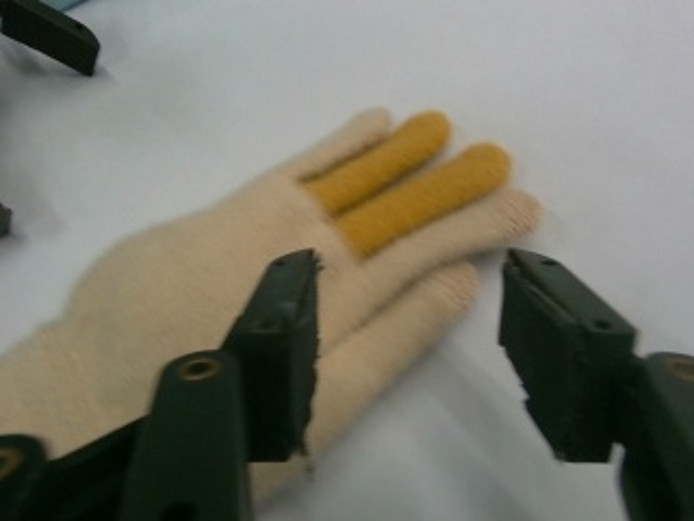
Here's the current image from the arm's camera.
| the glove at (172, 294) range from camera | 5.7 in |
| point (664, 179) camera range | 6.3 in |
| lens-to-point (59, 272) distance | 7.2 in |
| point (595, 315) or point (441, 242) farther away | point (441, 242) |
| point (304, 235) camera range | 6.3 in |
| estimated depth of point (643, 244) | 5.9 in |
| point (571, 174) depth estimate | 6.6 in |
